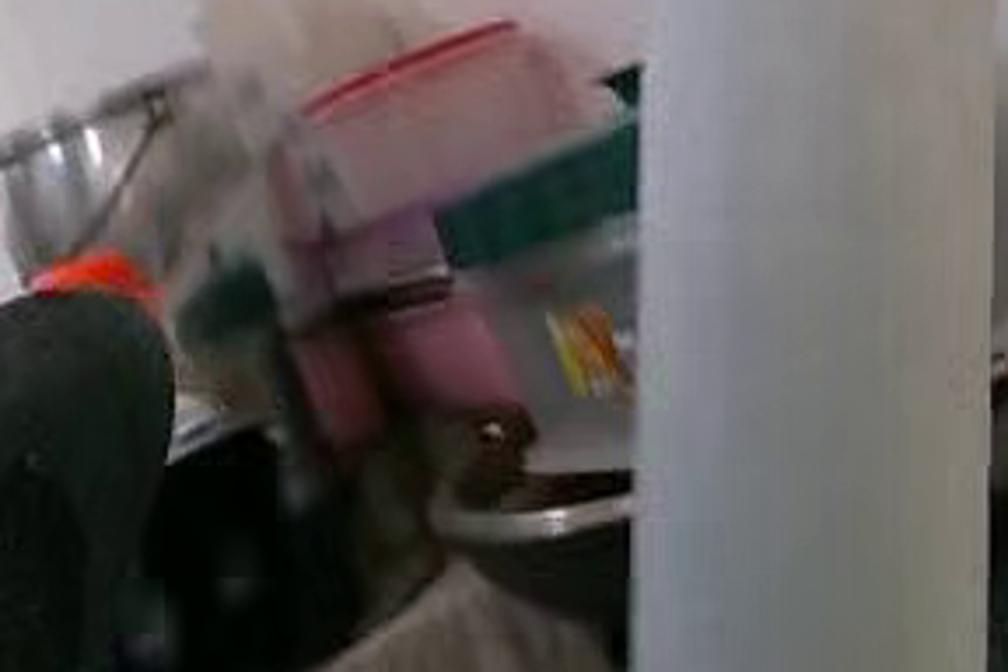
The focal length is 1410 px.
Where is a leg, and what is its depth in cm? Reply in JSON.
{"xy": [817, 113], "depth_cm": 8.5}
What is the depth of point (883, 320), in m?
0.083
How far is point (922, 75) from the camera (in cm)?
8.5
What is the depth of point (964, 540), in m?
0.082
